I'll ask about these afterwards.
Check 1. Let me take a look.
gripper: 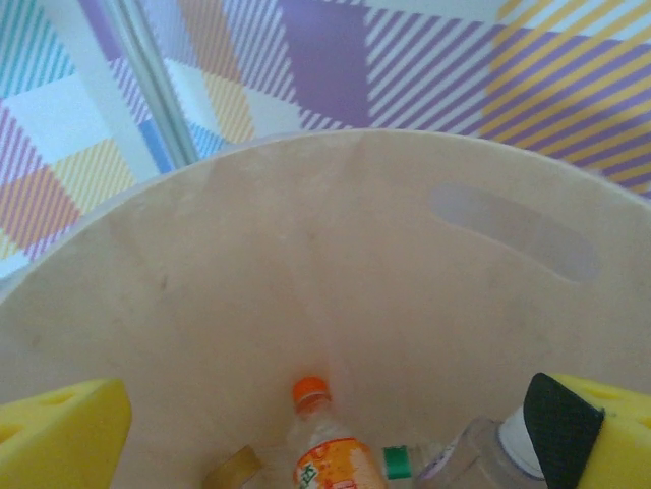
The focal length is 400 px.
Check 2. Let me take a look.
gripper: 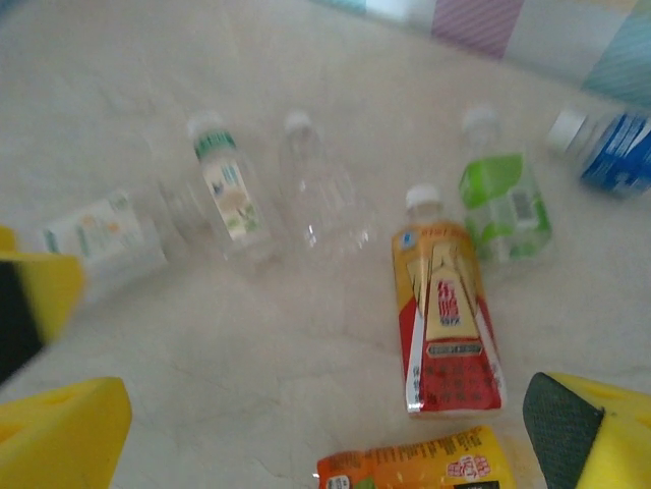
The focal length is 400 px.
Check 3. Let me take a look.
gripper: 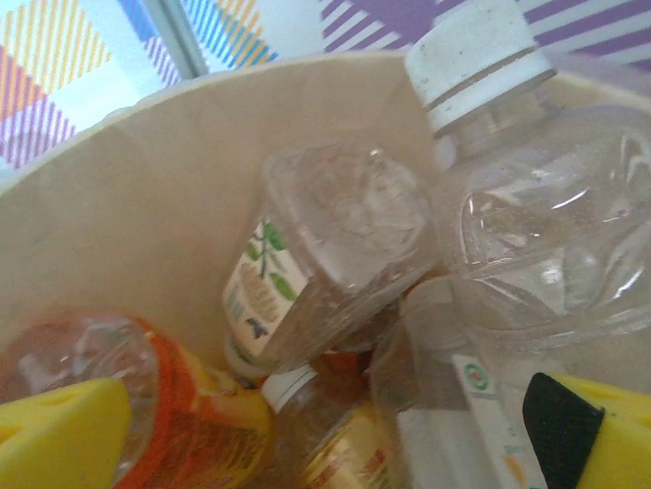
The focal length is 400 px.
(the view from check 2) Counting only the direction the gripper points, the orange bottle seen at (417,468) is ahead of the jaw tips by 10 centimetres.
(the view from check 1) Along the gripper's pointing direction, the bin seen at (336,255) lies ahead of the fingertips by 16 centimetres.
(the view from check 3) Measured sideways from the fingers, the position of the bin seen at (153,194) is 6 centimetres left.
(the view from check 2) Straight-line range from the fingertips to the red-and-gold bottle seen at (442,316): 20 centimetres.
